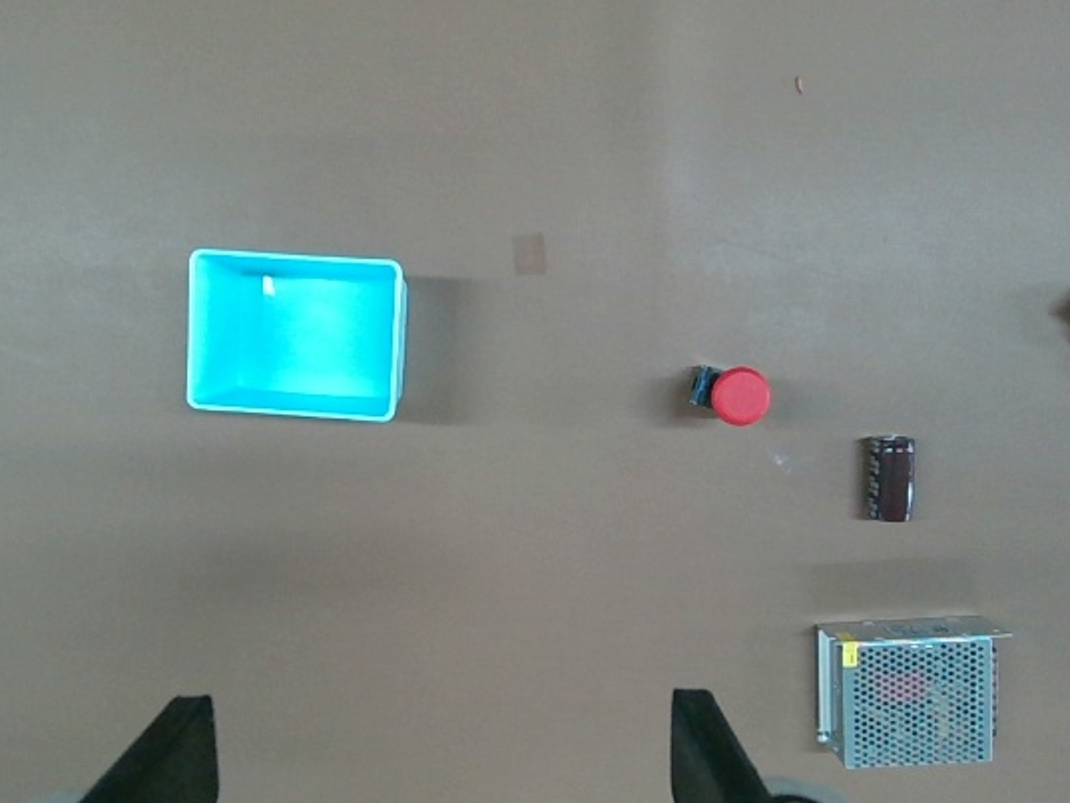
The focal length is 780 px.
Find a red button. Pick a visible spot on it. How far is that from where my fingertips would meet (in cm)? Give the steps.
Where the fingertips would meet: pixel (447, 711), depth ≈ 16.4 cm
Red button: pixel (740, 391), depth ≈ 50.8 cm
Ahead = object depth − fingertip depth = 50.8 − 16.4 = 34.4 cm
Right of the fingertips ≈ 17.1 cm
Down from the fingertips ≈ -8.0 cm
Total distance = √(ahead² + right² + down²) = √(34.4² + 17.1² + (-8.0)²) = 39.2 cm
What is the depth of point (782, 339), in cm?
58.0
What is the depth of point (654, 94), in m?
0.562
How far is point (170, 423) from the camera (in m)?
0.602
